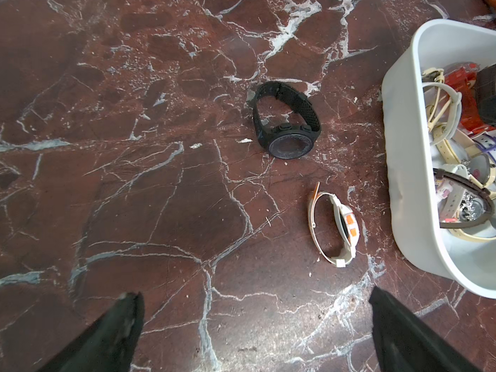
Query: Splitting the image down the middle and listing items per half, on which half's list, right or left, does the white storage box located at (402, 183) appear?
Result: right
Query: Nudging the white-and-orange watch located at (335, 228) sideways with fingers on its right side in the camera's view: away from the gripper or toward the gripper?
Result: toward the gripper
